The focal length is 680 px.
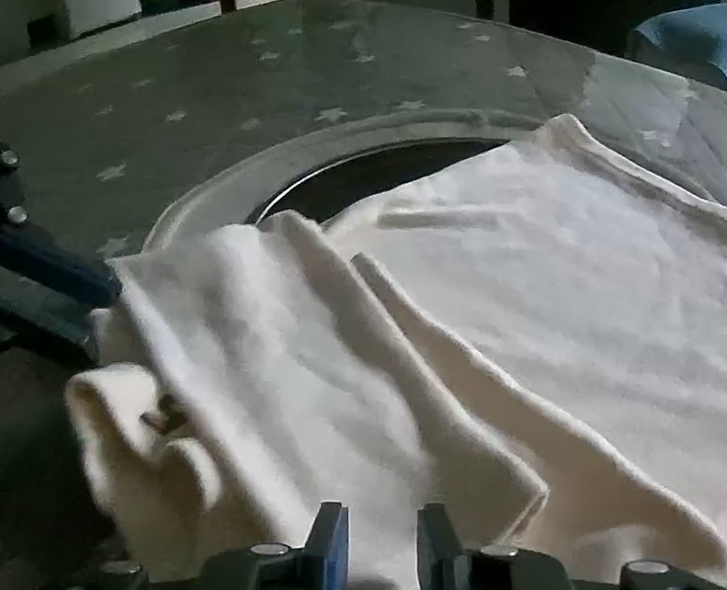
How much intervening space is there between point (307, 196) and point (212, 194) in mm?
60

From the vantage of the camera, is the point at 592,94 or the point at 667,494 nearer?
the point at 667,494

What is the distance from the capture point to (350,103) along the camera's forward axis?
20.41 inches

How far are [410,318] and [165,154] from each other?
272 millimetres

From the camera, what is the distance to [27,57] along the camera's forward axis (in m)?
3.835

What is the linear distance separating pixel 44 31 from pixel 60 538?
471.0 cm

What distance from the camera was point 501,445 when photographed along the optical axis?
0.696 ft

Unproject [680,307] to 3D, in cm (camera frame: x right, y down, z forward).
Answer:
(14.4, 0.4, 28.8)

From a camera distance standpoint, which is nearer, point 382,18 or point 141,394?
point 141,394

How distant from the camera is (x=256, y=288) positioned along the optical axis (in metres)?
0.296

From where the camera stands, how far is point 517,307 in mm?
298

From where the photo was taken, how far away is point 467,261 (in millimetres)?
330

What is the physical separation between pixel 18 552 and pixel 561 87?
50.3 cm

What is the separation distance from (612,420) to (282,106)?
1.256 ft

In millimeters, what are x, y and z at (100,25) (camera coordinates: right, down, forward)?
(-1663, -1742, 3908)

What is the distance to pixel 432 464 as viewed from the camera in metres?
0.216

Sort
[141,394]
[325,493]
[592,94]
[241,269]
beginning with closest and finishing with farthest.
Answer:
[325,493] → [141,394] → [241,269] → [592,94]

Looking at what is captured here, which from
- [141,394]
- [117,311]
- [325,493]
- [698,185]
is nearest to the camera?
[325,493]

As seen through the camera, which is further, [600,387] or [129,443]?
[600,387]

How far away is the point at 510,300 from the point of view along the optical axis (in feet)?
0.995

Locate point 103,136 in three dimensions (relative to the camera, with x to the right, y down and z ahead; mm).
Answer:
(-209, -131, 517)

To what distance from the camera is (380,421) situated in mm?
236
